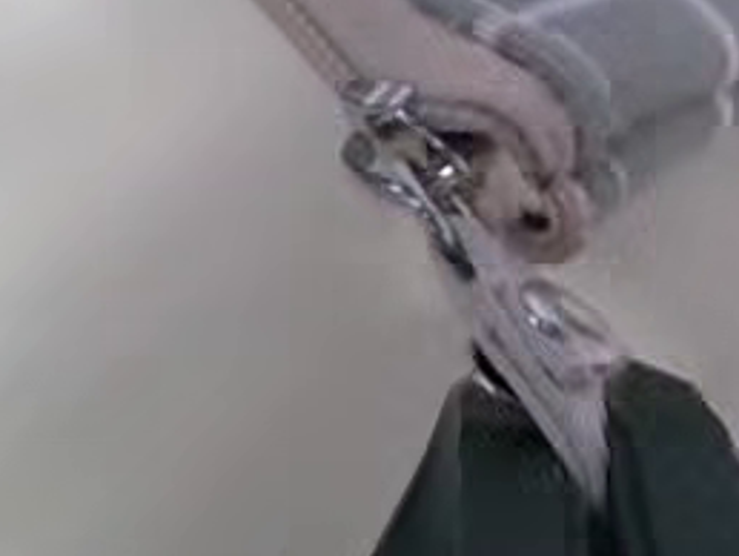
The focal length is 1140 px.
the point at (494, 18) depth (from camera):
8.8 centimetres.
the point at (471, 402) to the point at (453, 127) straight line:
2.0 centimetres.
depth to the point at (600, 153):
8.7 centimetres.
lens-to-point at (680, 451) distance:
7.1 centimetres.
distance from the point at (600, 153) to the point at (680, 451):
2.6 centimetres.
